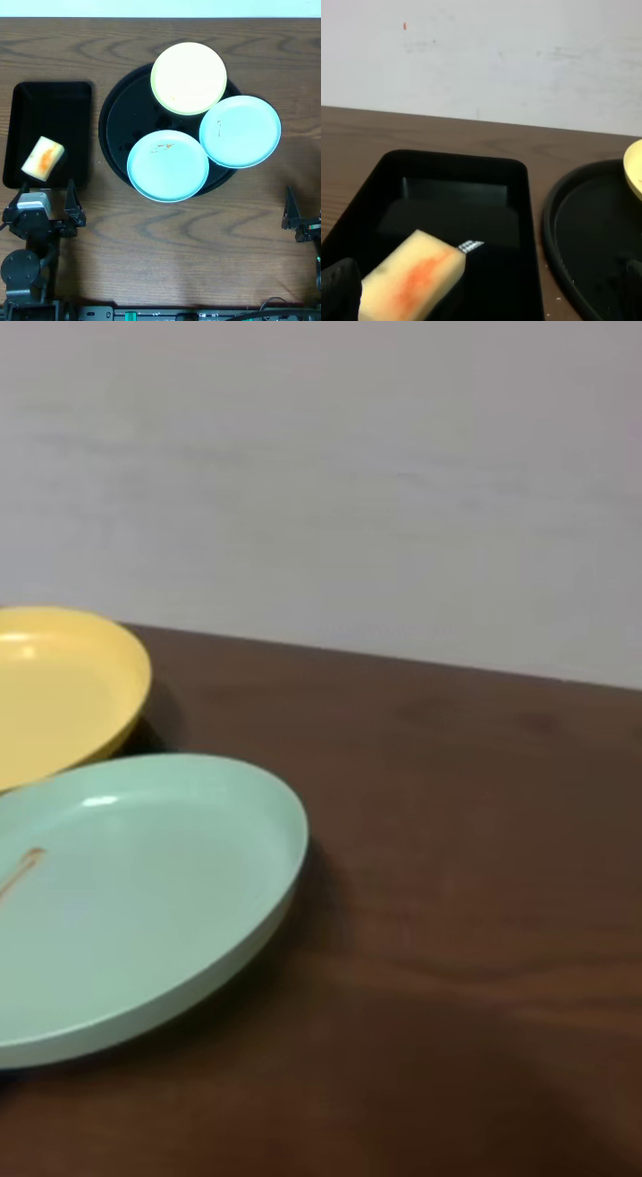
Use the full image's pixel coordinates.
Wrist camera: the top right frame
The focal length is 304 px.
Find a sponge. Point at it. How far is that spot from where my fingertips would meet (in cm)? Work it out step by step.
Where the fingertips would meet: pixel (487, 275), depth ≈ 9.5 cm
Sponge: pixel (413, 279), depth ≈ 24.6 cm
Ahead = object depth − fingertip depth = 24.6 − 9.5 = 15.1 cm
Right of the fingertips ≈ -6.1 cm
Down from the fingertips ≈ 5.7 cm
Total distance = √(ahead² + right² + down²) = √(15.1² + (-6.1)² + 5.7²) = 17.3 cm
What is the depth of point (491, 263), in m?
0.306
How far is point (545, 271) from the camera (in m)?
0.304
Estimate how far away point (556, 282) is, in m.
0.294
